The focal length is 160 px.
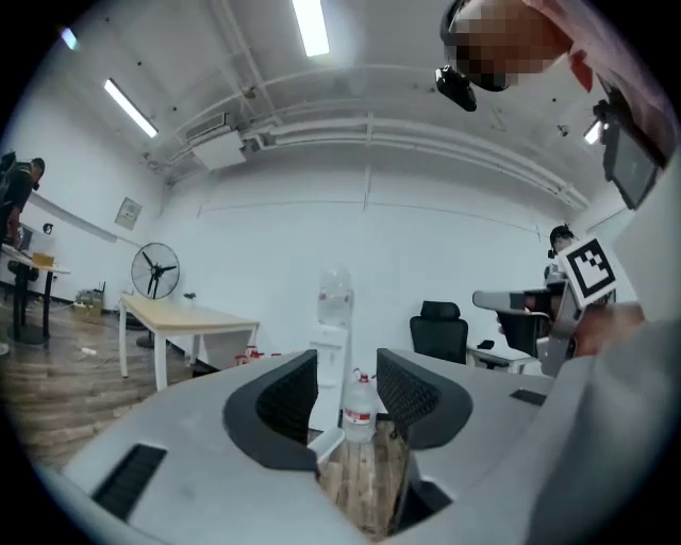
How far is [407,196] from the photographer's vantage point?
1.632m

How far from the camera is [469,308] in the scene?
1292 millimetres

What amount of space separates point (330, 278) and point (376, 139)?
1544mm

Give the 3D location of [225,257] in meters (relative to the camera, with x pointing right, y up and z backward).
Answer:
(-1.413, 0.184, -1.670)

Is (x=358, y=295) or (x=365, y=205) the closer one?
(x=358, y=295)

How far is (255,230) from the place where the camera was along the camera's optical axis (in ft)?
5.601

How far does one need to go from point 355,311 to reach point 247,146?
8.132 feet

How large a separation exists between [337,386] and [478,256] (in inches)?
70.82

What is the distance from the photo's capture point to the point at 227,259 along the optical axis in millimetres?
1661

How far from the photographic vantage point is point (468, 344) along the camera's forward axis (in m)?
1.213

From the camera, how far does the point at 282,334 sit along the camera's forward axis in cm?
139.6

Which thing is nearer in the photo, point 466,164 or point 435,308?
point 435,308

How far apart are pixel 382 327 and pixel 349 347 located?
1.106 feet

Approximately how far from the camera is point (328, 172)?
71.46 inches

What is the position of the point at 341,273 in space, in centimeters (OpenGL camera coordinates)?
(-1.7, -0.5, -125.3)

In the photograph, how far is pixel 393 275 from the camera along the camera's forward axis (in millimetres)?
1443

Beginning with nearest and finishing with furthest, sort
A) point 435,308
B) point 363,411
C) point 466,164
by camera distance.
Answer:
point 363,411
point 435,308
point 466,164
